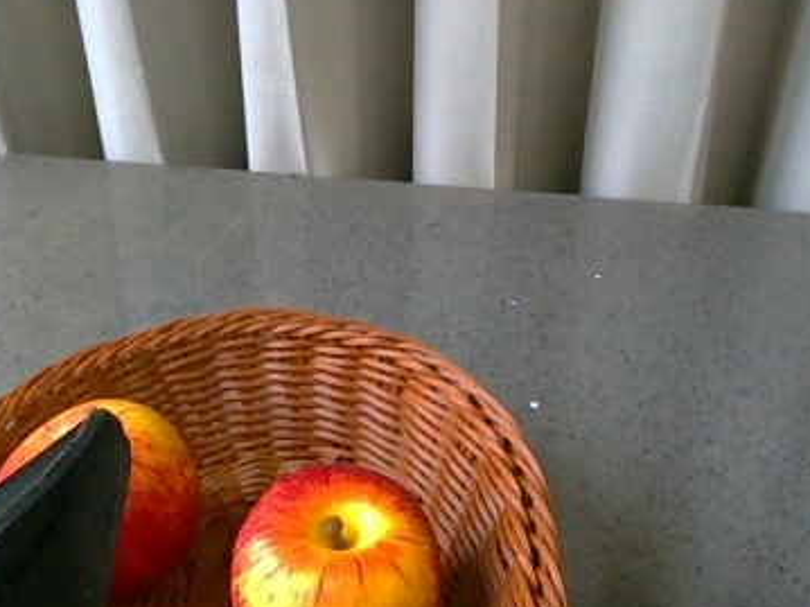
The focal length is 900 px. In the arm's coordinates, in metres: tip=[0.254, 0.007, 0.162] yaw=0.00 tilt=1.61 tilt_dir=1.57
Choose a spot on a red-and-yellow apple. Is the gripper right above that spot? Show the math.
Red-and-yellow apple: at (165, 502)
Spot straight below the gripper: below the picture
Error right in the picture ≈ -0.088 m
Error up in the picture ≈ 0.165 m
Picture right, in the arm's axes = (cos(yaw), sin(yaw)) = (cos(0.00), sin(0.00)) = (1.000, 0.000)
Picture up, in the arm's axes = (-sin(yaw), cos(yaw)) = (0.000, 1.000)
Move = error right × picture right + error up × picture up = -0.088 × (1.000, 0.000) + 0.165 × (0.000, 1.000) = (-0.088, 0.165) m
Target = tip + move = (0.254, 0.007) + (-0.088, 0.165) = (0.166, 0.172) m
Length of the move = √((-0.088)² + 0.165²) = 0.187 m
Lined up (within 0.02 m)? 0.187 ≥ 0.02, so no
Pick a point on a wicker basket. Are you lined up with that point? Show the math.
Wicker basket: at (265, 389)
Spot straight below the gripper: below the picture
Error right in the picture ≈ -0.065 m
Error up in the picture ≈ 0.260 m
Picture right, in the arm's axes = (cos(yaw), sin(yaw)) = (cos(0.00), sin(0.00)) = (1.000, 0.000)
Picture up, in the arm's axes = (-sin(yaw), cos(yaw)) = (0.000, 1.000)
Move = error right × picture right + error up × picture up = -0.065 × (1.000, 0.000) + 0.260 × (0.000, 1.000) = (-0.065, 0.260) m
Target = tip + move = (0.254, 0.007) + (-0.065, 0.260) = (0.189, 0.267) m
Length of the move = √((-0.065)² + 0.260²) = 0.268 m
Lined up (within 0.02 m)? 0.268 ≥ 0.02, so no
